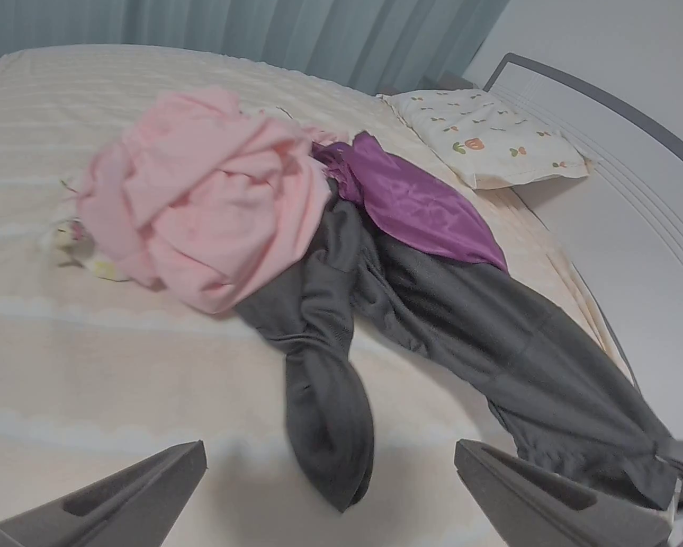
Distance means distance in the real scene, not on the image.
Euclidean point (418, 195)–point (396, 143) = 49.3 cm
estimated 3D distance, point (165, 182) to point (258, 122) = 7.4 cm
measured distance point (487, 78) to point (164, 343) = 151.5 cm
point (530, 139) observed depth = 61.2 cm
which farther point (487, 78) or point (164, 343) = point (487, 78)
more distant of point (258, 122) / point (418, 195) = point (418, 195)
